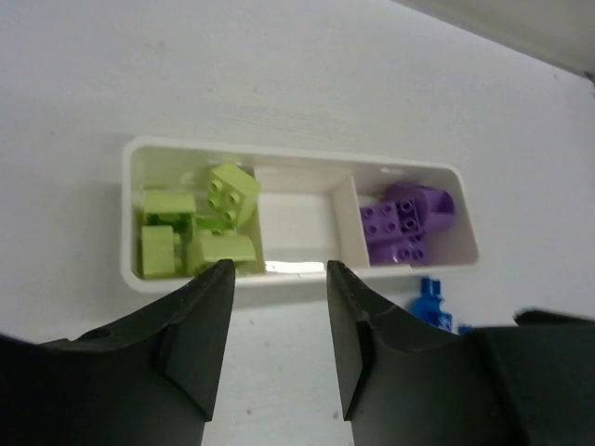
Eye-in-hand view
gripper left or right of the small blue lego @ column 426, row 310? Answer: left
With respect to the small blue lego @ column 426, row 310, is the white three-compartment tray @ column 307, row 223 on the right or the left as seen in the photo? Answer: left
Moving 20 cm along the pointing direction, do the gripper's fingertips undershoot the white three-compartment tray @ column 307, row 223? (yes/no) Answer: no
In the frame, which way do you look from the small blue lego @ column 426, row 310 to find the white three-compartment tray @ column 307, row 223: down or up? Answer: up
